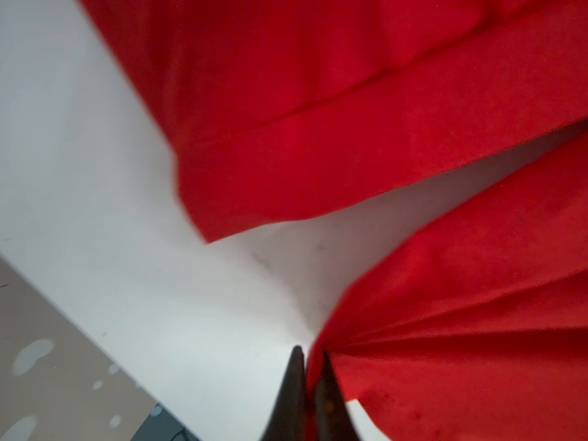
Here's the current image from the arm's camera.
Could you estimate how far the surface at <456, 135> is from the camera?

6.4 centimeters

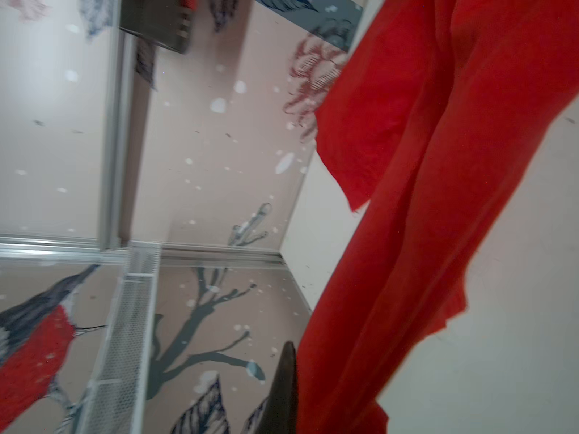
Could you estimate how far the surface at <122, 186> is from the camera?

50.6 centimeters

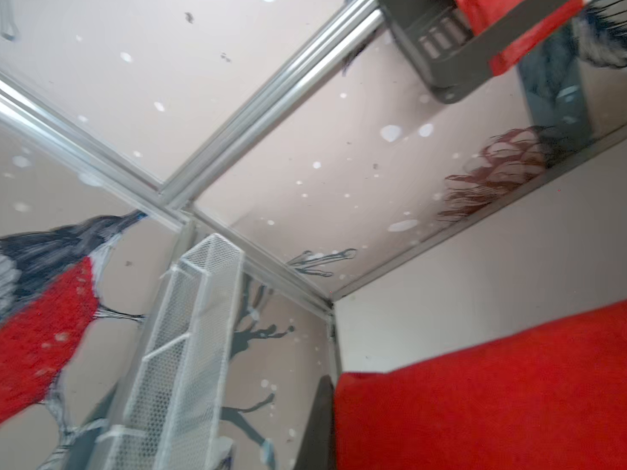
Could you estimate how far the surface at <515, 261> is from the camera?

46.3 centimeters

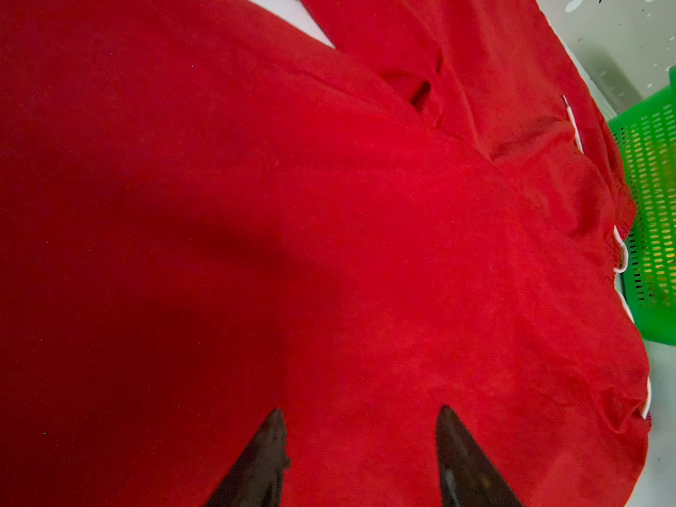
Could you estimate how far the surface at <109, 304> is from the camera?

10.9 centimeters

